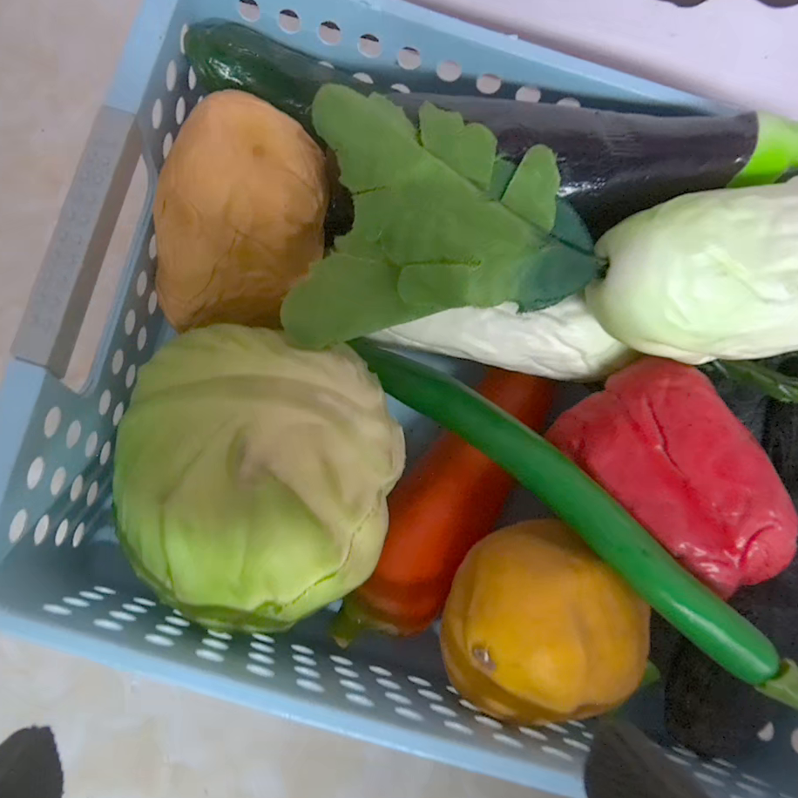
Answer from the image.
[request] Quick check: is the red pepper too wide for fingers that open to 2 centimetres?
[reply] yes
[request] How far should the red pepper at pixel x=665, y=469 move left/right, up/down and forward/back, in the camera's frame, to reach where the green cabbage at pixel x=249, y=477 is?
[reply] 12.8 centimetres left, then 0.0 centimetres down, then 3.0 centimetres back
